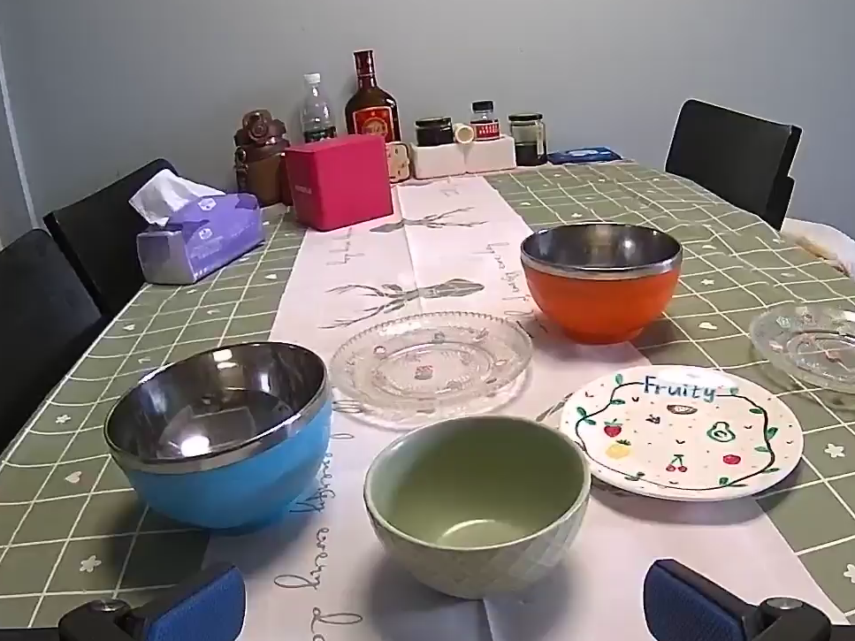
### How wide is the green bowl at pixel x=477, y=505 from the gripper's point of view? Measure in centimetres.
Best guess: 10 centimetres.

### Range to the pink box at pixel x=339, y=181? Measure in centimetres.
89 centimetres, roughly.

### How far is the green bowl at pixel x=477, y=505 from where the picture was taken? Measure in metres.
Close to 0.33 metres.

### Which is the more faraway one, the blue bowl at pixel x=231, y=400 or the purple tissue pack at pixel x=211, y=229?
The more distant is the purple tissue pack.

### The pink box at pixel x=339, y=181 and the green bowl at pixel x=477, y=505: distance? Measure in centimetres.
Around 69 centimetres, point to point.

